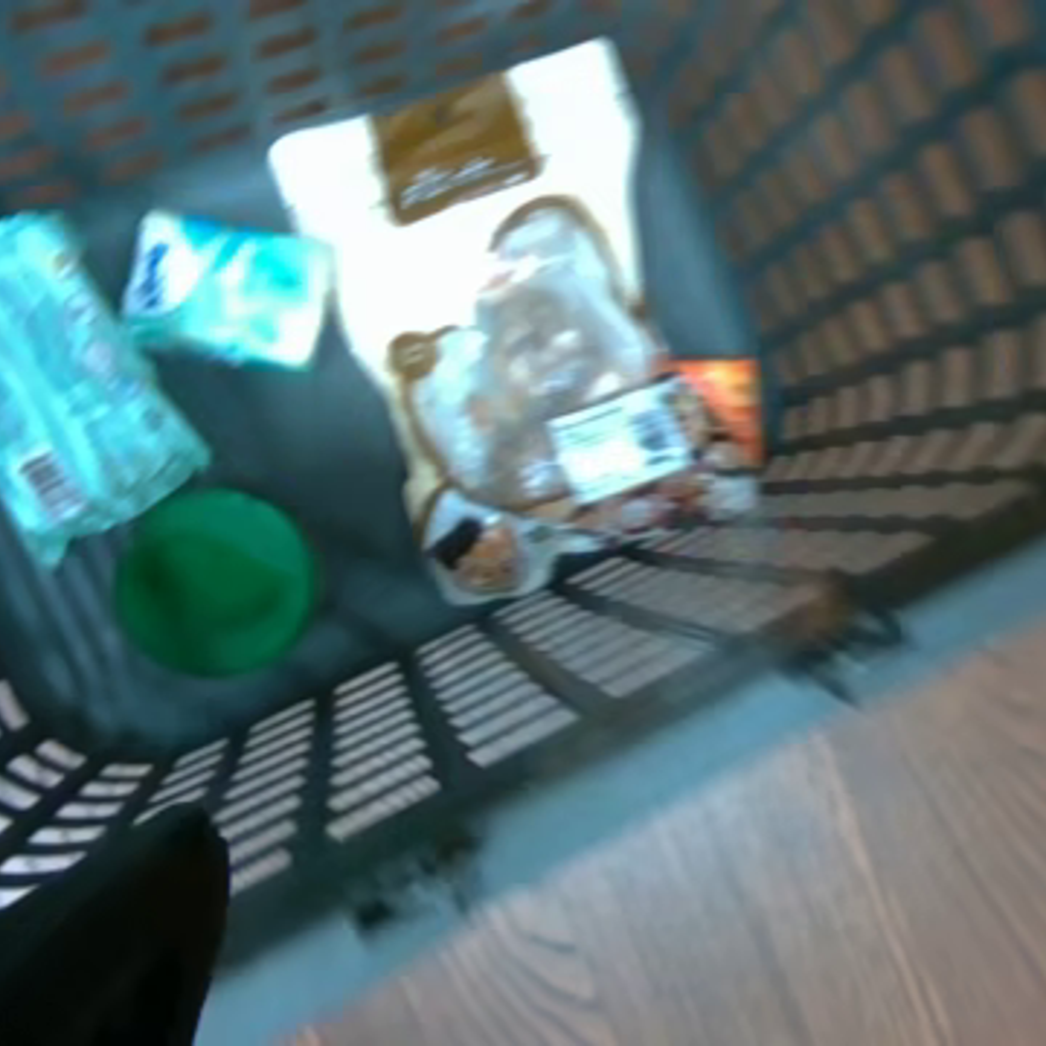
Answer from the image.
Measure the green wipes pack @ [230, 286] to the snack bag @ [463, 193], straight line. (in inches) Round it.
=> They're about 4 inches apart.
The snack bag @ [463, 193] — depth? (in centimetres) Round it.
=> Close to 41 centimetres.
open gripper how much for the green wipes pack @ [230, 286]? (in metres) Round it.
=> Probably around 0.05 metres.
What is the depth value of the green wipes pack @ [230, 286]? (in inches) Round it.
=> Roughly 15 inches from the viewpoint.
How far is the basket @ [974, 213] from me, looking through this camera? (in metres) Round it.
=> 0.31 metres from the camera.
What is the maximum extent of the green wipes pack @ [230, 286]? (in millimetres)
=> 76 millimetres, roughly.
